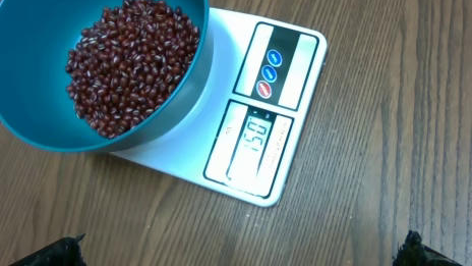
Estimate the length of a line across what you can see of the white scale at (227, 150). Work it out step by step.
Physical size ≈ 15.0 cm
Edge pixels: (195, 183), (250, 16)
Apparent size = √((250 − 195)² + (183 − 16)²) = 176 px
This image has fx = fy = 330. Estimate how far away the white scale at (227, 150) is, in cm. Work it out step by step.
Distance from the camera = focal length × physical size / apparent size = 330 × 15.0 / 176 = 28.1 cm
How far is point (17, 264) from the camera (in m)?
0.075
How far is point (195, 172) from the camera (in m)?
0.267
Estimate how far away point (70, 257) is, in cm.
9.0
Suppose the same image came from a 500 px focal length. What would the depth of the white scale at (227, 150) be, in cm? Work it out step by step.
Distance from the camera = focal length × physical size / apparent size = 500 × 15.0 / 176 = 42.6 cm
